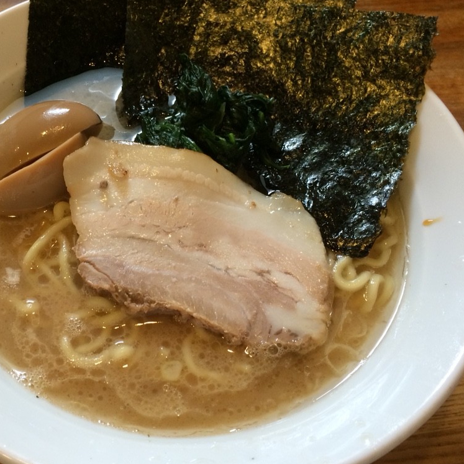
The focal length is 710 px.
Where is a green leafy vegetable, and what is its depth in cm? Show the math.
Location: (209, 118)
Edge pixels: (143, 115), (271, 126)
Apparent size = sqrt((271 - 143)^2 + (126 - 115)^2) = 128 px
Physical size ≈ 5.0 cm
Depth = focal length * physical size / apparent size = 710 * 5.0 / 128 = 27.7 cm
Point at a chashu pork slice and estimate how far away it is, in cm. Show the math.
Location: (197, 243)
Edge pixels: (66, 177), (328, 310)
Apparent size = sqrt((328 - 66)^2 + (310 - 177)^2) = 294 px
Physical size ≈ 10.6 cm
Depth = focal length * physical size / apparent size = 710 * 10.6 / 294 = 25.6 cm
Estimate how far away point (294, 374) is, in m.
0.24
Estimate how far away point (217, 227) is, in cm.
25.9
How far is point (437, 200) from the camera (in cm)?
25.4
